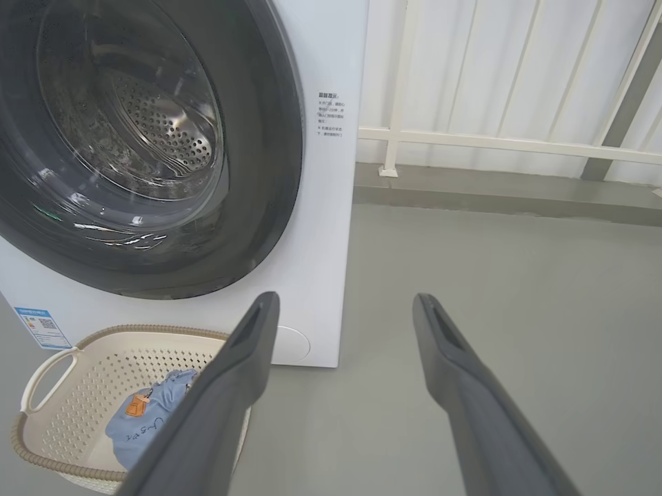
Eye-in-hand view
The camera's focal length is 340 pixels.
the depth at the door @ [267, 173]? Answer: 38.7 cm or so.
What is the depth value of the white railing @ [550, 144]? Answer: Around 126.6 cm.
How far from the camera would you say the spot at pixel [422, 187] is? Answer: 128.5 cm.
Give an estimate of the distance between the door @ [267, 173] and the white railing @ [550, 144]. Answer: That's roughly 128.0 cm.
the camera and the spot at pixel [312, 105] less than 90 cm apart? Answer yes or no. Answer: Yes.
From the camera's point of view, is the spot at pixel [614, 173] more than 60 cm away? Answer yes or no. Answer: Yes.
